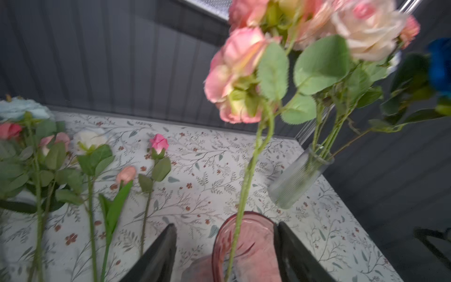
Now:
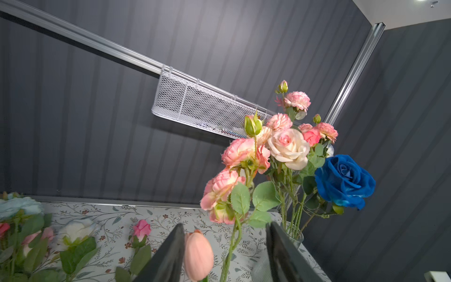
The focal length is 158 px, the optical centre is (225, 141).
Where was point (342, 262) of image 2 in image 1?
[358, 187]
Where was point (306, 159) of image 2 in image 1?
[391, 44]
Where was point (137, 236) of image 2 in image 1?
[155, 148]
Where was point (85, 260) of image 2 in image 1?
[103, 164]
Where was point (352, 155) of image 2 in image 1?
hidden
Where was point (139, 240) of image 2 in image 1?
[158, 153]
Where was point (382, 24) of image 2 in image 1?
out of view
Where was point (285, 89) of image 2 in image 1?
out of view
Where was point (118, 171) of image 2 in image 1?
[125, 83]
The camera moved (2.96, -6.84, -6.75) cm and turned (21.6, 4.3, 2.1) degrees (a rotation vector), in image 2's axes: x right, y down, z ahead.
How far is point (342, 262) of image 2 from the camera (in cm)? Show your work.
Match in image 1: (358, 187)
Lens distortion: small, but non-square pixels can throw off triangulation
Depth ≈ 63.5 cm
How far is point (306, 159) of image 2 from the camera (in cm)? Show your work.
Match in image 1: (391, 44)
Lens distortion: small, but non-square pixels can throw off triangulation
Depth ≈ 29.9 cm
